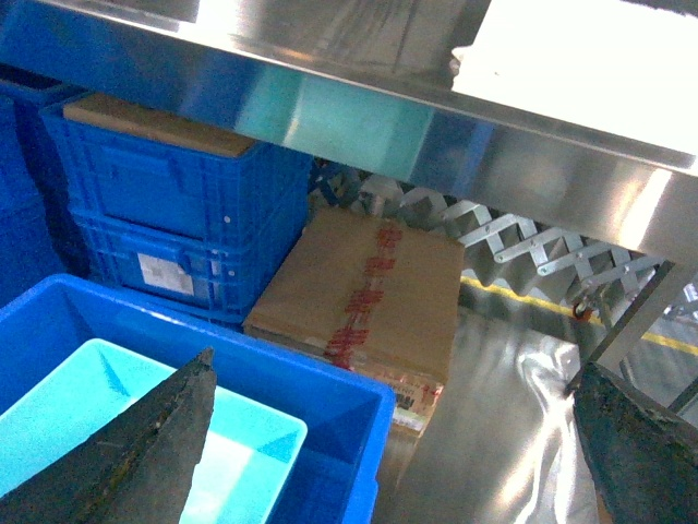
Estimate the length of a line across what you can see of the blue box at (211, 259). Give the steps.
Physical size ≈ 37.8 cm
Edges: (92, 272), (288, 252)
Apparent size = √((288 - 92)² + (272 - 252)²) = 197 px
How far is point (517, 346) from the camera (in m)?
1.099
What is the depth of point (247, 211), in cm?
68.7
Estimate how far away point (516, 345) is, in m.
1.101
